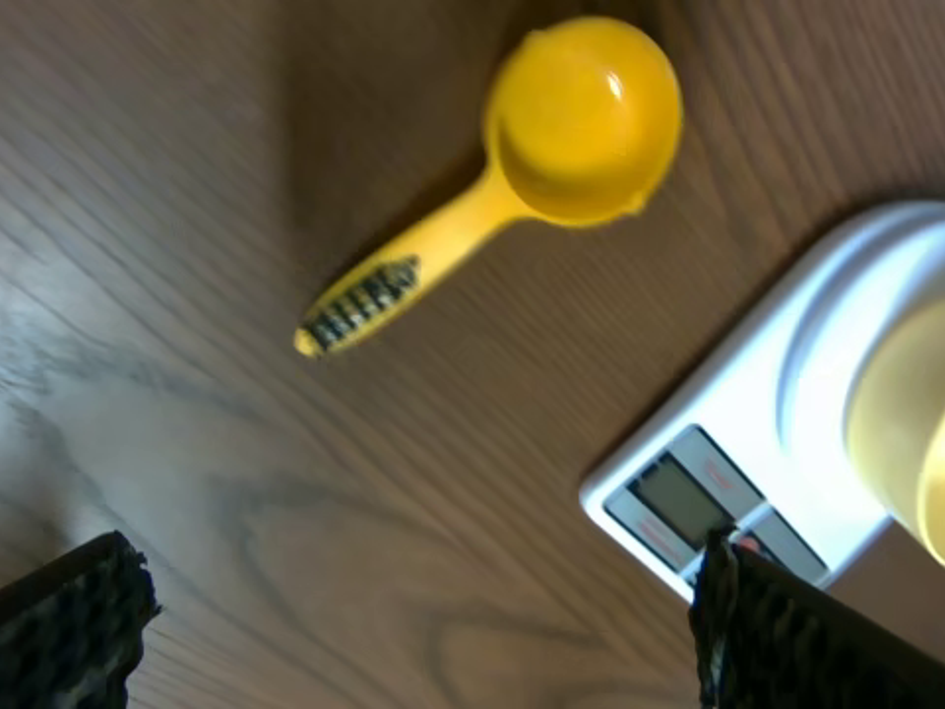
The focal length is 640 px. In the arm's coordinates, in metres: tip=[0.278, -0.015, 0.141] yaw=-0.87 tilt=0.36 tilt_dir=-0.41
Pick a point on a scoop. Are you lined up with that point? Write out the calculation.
Scoop: at (579, 119)
Going straight down, the gripper lands at: (292, 329)
Error right in the picture ≈ 0.104 m
Error up in the picture ≈ 0.074 m
Picture right, in the arm's axes = (cos(yaw), sin(yaw)) = (cos(-0.87), sin(-0.87)) = (0.645, -0.764)
Picture up, in the arm's axes = (-sin(yaw), cos(yaw)) = (0.764, 0.645)
Move = error right × picture right + error up × picture up = 0.104 × (0.645, -0.764) + 0.074 × (0.764, 0.645) = (0.124, -0.032) m
Target = tip + move = (0.278, -0.015) + (0.124, -0.032) = (0.402, -0.047) m
Length of the move = √(0.124² + (-0.032)²) = 0.128 m
Lined up (within 0.02 m)? 0.128 ≥ 0.02, so no
